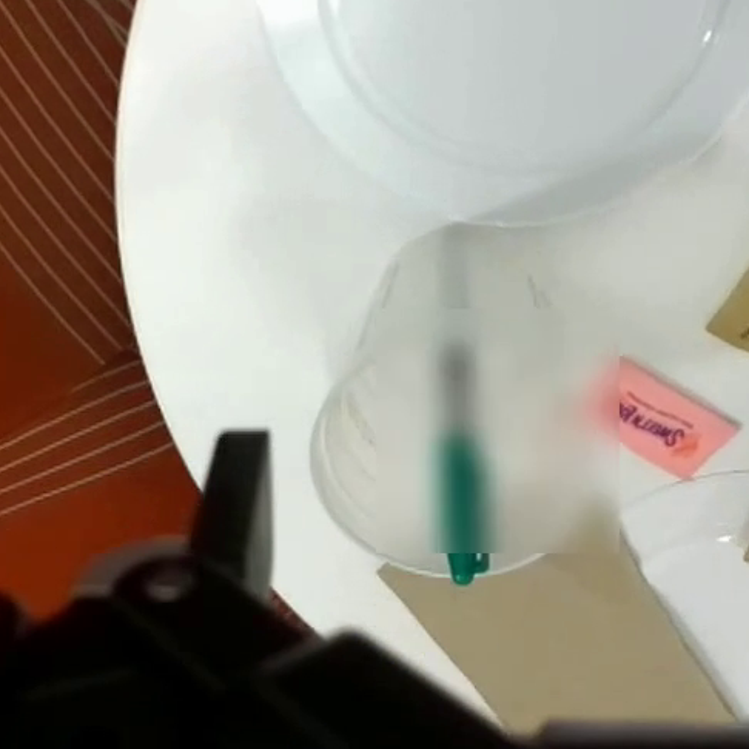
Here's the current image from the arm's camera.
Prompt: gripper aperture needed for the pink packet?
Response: About 0.034 metres.

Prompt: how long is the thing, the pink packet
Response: About 0.050 metres.

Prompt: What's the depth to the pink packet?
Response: About 0.482 metres.

